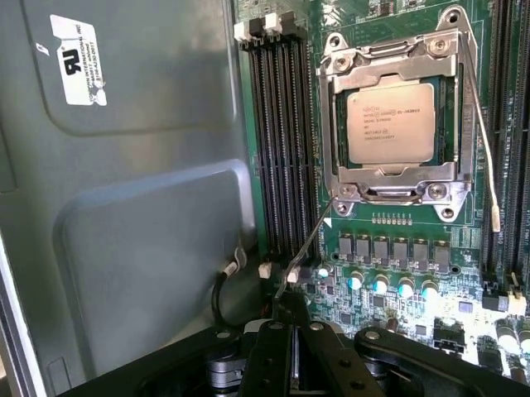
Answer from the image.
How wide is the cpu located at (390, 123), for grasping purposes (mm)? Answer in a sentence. A gripper closing on the cpu located at (390, 123) needs an opening of about 43 millimeters.
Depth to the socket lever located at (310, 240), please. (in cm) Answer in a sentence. Seen from the camera, the socket lever located at (310, 240) lies at a depth of 20.4 centimeters.
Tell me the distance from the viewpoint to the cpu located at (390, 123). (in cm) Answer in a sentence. Looking through the camera, the cpu located at (390, 123) is about 16.7 centimeters away.
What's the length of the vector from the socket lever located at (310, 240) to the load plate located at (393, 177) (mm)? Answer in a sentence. The Euclidean distance from the socket lever located at (310, 240) to the load plate located at (393, 177) measures 63 millimeters.
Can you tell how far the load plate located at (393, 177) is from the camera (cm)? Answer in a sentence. Looking through the camera, the load plate located at (393, 177) is about 17.4 centimeters away.
